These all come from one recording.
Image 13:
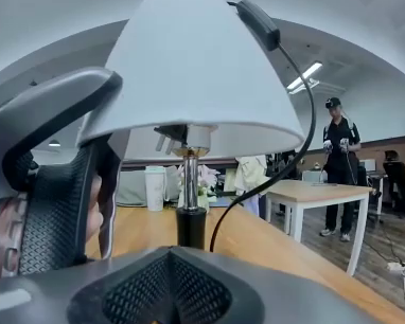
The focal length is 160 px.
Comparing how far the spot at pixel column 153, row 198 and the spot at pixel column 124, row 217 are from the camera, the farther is the spot at pixel column 153, row 198.
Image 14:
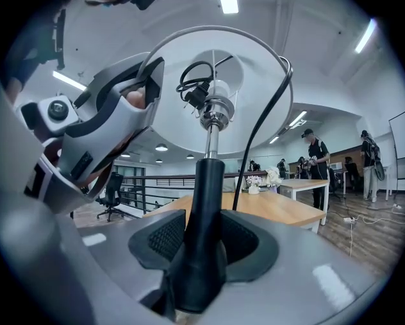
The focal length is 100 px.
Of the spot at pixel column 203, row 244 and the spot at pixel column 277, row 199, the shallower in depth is the spot at pixel column 203, row 244.
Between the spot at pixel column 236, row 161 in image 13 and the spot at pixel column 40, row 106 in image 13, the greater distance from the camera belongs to the spot at pixel column 236, row 161 in image 13.
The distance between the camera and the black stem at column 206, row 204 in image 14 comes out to 0.099 meters.
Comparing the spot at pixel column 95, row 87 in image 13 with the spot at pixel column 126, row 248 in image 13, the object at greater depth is the spot at pixel column 126, row 248 in image 13.
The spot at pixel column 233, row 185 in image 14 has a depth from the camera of 1.098 meters.
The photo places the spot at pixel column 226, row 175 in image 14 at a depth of 1.305 meters.
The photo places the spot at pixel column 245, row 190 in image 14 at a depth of 1.060 meters.
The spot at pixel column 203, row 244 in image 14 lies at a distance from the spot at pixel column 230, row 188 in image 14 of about 1.096 meters.
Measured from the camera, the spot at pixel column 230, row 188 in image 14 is 1.107 meters away.
